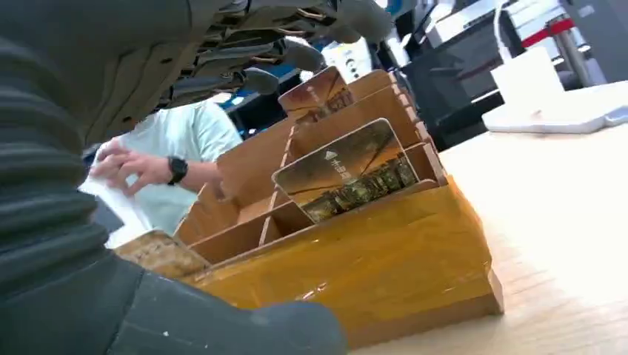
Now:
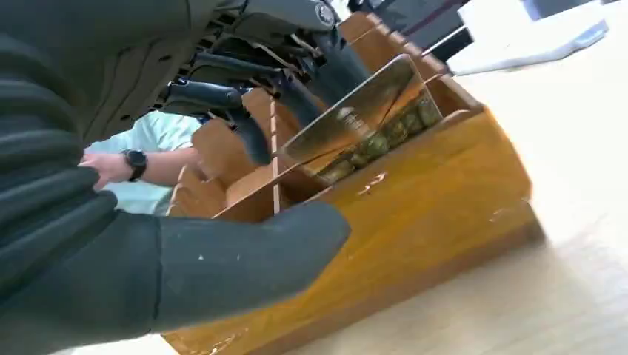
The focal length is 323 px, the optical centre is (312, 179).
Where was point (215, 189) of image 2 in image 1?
[229, 209]
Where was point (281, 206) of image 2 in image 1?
[266, 238]
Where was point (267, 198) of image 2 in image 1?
[259, 228]
